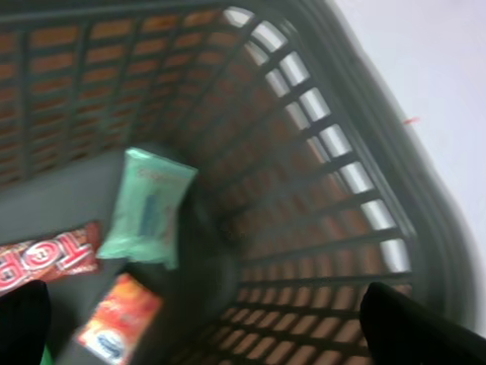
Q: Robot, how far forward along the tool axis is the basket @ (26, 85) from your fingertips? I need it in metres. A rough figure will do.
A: 0.14
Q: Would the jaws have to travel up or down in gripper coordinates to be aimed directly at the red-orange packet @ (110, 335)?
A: down
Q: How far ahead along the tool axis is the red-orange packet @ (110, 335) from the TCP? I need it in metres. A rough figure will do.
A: 0.14
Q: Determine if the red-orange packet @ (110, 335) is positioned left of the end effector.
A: yes
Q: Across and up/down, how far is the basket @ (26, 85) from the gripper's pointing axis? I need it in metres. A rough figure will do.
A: left by 0.11, up by 0.04
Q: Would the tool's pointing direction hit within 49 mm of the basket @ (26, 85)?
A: no
